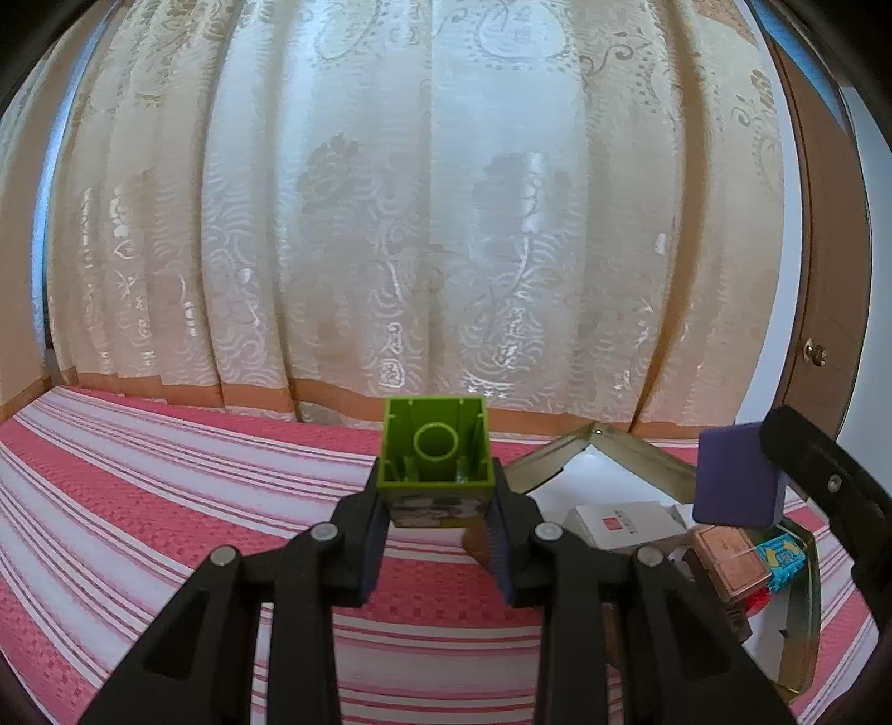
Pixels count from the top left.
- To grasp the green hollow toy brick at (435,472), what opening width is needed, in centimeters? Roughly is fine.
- 3 centimeters or so.
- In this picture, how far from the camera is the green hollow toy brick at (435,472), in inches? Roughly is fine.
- 4 inches, roughly.
